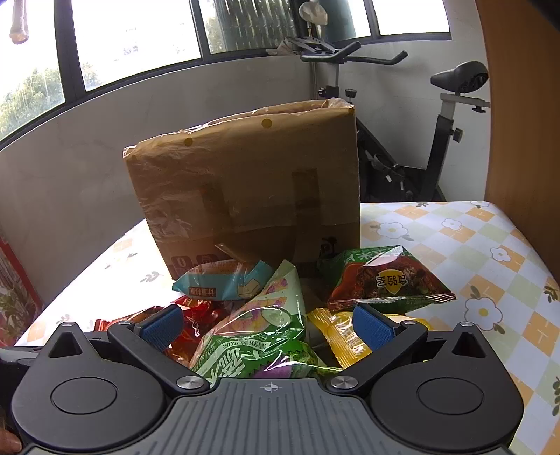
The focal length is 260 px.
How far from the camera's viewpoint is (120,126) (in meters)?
1.001

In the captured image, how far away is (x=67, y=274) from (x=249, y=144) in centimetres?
132.0

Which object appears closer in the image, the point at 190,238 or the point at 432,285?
the point at 432,285

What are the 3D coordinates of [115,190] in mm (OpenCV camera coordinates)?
(-739, -264, 1096)

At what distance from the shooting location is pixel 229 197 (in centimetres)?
32.0

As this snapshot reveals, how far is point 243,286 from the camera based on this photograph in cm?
29.2

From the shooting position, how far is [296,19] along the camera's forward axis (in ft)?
4.617

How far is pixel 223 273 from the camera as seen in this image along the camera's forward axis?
0.302 meters

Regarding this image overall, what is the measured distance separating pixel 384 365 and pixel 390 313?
0.183 meters

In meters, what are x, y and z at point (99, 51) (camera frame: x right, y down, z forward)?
(-0.902, -1.033, 0.882)

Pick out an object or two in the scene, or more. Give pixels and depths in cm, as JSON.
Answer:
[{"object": "yellow packet", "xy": [336, 336], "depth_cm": 19.1}, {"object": "pale blue cake packet", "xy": [223, 280], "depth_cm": 30.1}, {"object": "green chip bag", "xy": [251, 336], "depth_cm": 19.1}, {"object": "brown cardboard box", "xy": [244, 182], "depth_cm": 30.7}]

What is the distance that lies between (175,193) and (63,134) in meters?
1.055

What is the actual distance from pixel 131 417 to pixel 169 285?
39.7 centimetres

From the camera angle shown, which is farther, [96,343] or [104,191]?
[104,191]

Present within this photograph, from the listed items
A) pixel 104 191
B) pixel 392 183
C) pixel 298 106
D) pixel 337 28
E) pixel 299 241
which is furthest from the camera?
pixel 337 28

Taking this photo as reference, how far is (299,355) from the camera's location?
0.559 ft

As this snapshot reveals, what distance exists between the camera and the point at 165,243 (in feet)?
1.250

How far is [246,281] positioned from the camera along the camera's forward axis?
11.39 inches
